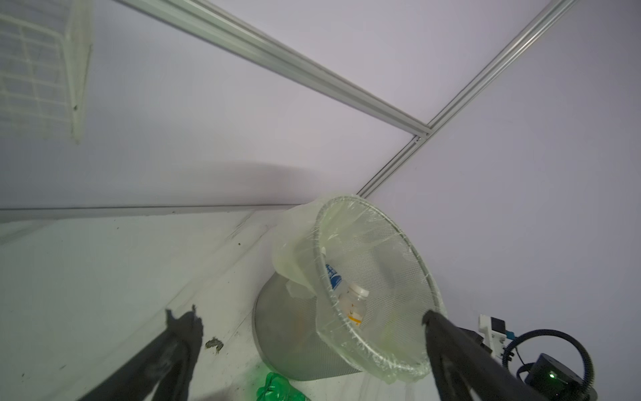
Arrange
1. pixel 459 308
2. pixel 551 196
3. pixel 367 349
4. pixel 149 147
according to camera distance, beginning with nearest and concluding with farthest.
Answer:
pixel 367 349 < pixel 149 147 < pixel 551 196 < pixel 459 308

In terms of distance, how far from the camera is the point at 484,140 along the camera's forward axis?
2.117ft

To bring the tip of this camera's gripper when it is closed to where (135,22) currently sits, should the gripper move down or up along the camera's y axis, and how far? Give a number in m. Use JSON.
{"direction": "up", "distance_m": 0.242}

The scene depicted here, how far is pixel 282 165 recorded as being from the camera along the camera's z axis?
1.933 ft

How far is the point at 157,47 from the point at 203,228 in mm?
351

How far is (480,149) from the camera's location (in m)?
0.652

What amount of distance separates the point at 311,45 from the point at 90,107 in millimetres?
334

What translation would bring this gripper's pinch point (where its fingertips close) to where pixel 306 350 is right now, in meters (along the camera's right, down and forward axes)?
(-0.014, 0.175, 0.261)

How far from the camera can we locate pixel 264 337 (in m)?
0.435

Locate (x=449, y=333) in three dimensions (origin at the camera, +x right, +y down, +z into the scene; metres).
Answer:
(0.048, 0.046, 0.081)

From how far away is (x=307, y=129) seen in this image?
0.521 m

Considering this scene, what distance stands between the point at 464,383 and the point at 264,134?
0.471 m

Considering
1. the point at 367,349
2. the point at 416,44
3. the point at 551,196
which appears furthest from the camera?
the point at 551,196

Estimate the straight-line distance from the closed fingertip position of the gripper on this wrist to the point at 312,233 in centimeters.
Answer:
22.0

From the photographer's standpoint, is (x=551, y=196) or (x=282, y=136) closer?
(x=282, y=136)

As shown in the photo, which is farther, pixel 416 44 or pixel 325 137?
pixel 325 137

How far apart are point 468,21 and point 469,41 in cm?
5.9

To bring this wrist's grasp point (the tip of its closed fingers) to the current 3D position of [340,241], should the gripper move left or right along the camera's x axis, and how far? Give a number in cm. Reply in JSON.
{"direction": "right", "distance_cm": 5.3}

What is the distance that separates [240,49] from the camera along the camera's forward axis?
31.5 centimetres

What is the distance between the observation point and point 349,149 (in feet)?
2.164

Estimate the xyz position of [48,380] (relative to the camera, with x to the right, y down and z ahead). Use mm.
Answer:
(-350, 224, 294)

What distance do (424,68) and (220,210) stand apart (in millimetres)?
594

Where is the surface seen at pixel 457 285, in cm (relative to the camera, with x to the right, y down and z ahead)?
(44.2, 25.8, 70.1)

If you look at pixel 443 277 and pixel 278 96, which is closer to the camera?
pixel 278 96

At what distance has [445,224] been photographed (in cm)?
72.5

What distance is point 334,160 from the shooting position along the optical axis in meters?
0.676

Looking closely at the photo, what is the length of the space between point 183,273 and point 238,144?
10.55 inches
